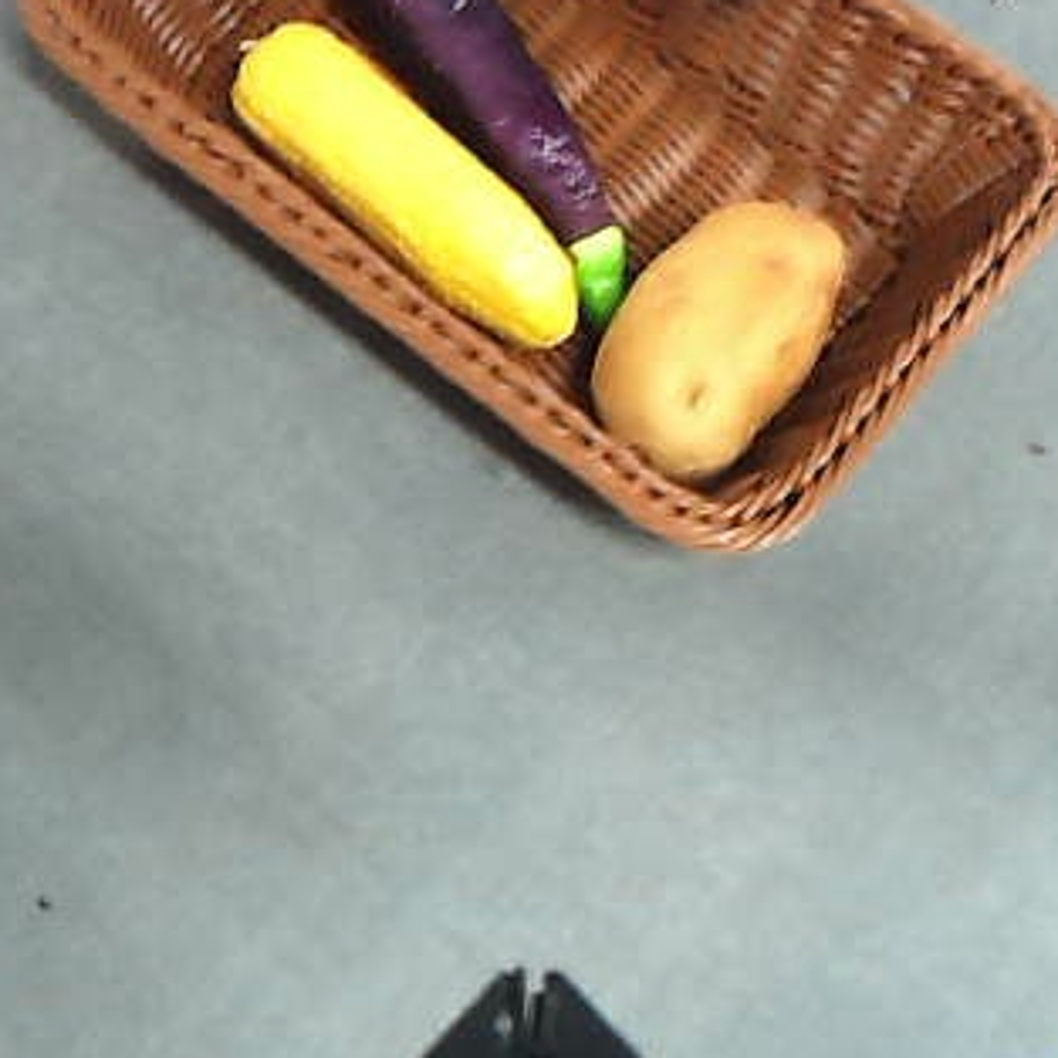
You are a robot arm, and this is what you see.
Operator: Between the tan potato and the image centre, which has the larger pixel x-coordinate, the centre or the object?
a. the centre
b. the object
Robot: b
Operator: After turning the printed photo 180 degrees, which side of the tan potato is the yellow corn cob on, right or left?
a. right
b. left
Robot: a
